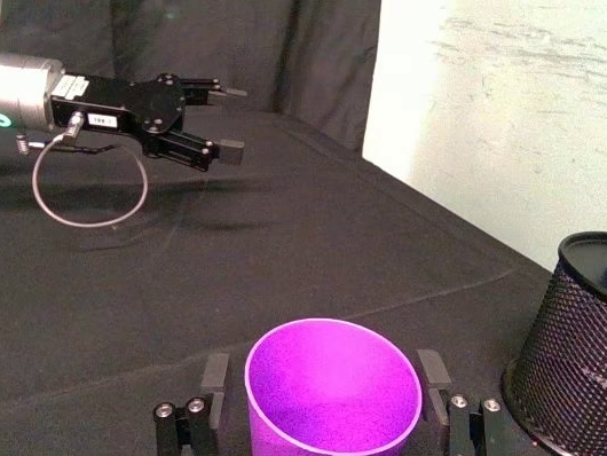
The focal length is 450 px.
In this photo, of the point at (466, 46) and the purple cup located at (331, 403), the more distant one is the point at (466, 46).
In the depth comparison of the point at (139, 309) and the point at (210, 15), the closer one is the point at (139, 309).
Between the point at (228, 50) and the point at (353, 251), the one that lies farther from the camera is the point at (228, 50).
